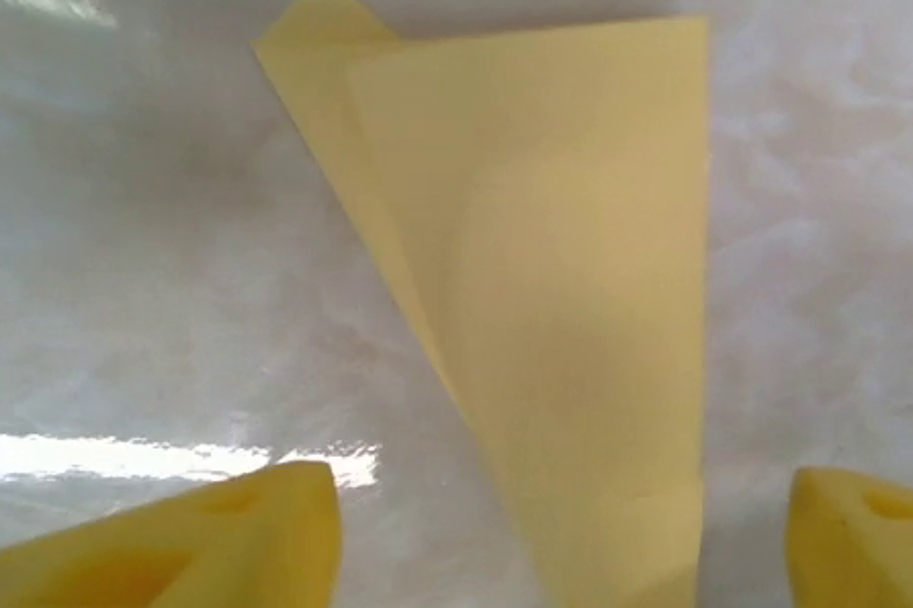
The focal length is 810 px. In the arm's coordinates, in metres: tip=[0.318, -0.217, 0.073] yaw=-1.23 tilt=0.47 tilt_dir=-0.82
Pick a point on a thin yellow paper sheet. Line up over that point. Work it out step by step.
Thin yellow paper sheet: pixel (518, 172)
Where the gripper would land: (423, 317)
Gap right in the picture ≈ 0.016 m
Gap up in the picture ≈ 0.026 m
Picture right, in the arm's axes = (cos(yaw), sin(yaw)) = (cos(-1.23), sin(-1.23)) = (0.334, -0.942)
Picture up, in the arm's axes = (-sin(yaw), cos(yaw)) = (0.942, 0.334)
Move = gap right * picture right + gap up * picture up = 0.016 * (0.334, -0.942) + 0.026 * (0.942, 0.334) = (0.030, -0.006) m
New position = tip + move = (0.318, -0.217) + (0.030, -0.006) = (0.348, -0.223) m
Distance to move = sqrt(0.030^2 + (-0.006)^2) = 0.031 m
Lined up before moving (within 0.02 m)? 0.031 >= 0.02, so no
